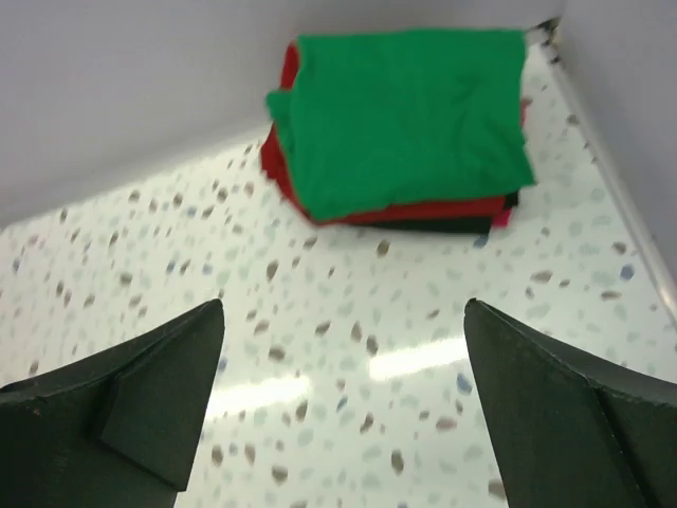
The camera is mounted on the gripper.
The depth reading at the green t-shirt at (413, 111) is 39.8 centimeters.
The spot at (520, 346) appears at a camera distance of 10.1 centimeters.
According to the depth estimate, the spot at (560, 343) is 9.9 centimeters from the camera.
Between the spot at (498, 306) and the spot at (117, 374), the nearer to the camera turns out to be the spot at (117, 374).
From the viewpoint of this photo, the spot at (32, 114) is 51.1 centimeters away.
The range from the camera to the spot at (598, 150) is 46.9 centimeters.
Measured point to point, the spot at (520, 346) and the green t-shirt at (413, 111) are 34.0 centimeters apart.
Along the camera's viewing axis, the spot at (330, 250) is 50.7 centimeters out.
